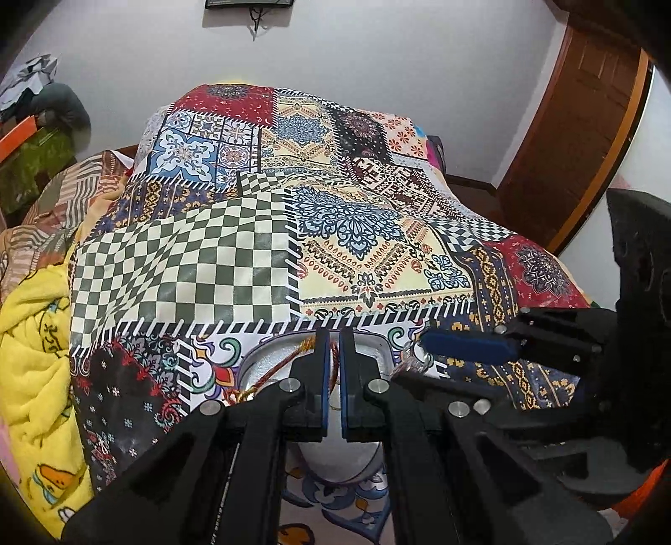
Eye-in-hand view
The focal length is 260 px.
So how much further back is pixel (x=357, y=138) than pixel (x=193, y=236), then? 0.37 meters.
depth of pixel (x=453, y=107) 1.31 meters.
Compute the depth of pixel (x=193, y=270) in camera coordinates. 0.17 meters.
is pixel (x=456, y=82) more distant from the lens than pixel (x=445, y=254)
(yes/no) Yes.
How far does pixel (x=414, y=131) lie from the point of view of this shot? 0.66 meters.
